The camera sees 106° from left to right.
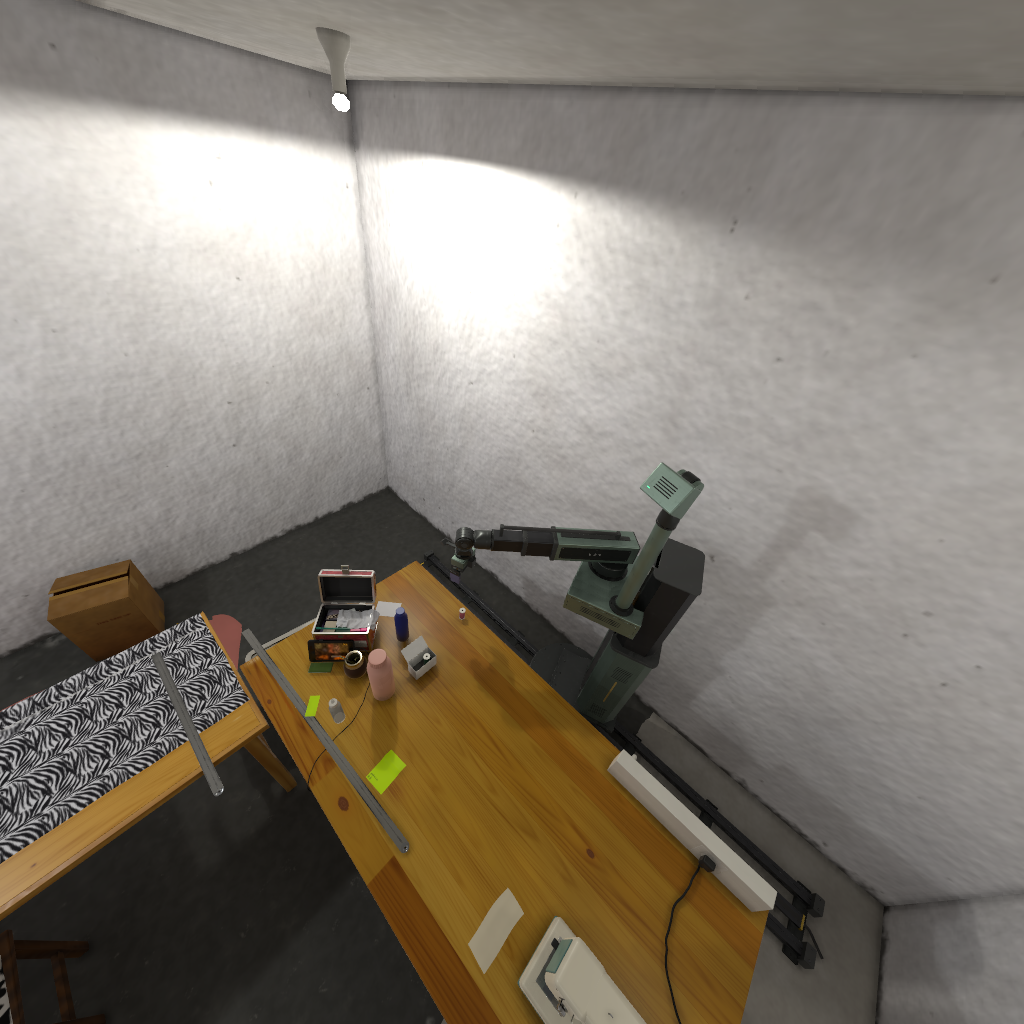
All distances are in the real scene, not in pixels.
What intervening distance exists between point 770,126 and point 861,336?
1.960 ft

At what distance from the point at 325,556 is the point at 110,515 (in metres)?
1.15

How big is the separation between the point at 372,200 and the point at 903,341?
2454 mm

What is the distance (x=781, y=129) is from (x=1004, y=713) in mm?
1815

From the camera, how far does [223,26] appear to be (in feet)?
4.20

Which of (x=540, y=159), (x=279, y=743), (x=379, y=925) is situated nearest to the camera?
(x=540, y=159)

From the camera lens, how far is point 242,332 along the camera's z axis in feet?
6.86

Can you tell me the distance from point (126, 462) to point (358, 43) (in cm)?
213.3

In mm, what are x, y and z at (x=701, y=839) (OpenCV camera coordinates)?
(571, 988, 1152)

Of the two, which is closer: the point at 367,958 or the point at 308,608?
the point at 367,958

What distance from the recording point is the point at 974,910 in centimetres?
144.9

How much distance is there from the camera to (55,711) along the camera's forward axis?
1.28 meters

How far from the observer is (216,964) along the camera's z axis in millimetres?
1404

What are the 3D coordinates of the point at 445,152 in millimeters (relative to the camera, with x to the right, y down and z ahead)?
(-291, -1572, 1670)

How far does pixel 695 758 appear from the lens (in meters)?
2.14

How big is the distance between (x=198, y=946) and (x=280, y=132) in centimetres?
343.0

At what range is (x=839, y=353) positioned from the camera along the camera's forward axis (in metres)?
1.09

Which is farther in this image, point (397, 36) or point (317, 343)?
point (317, 343)

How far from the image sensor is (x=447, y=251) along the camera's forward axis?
6.214 ft

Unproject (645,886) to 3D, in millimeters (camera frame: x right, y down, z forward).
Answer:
(398, 1116, 1138)

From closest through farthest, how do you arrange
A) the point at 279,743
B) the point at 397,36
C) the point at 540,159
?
the point at 397,36, the point at 540,159, the point at 279,743

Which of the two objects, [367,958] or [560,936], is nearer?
[560,936]

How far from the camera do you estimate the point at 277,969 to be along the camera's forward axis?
141.3 centimetres
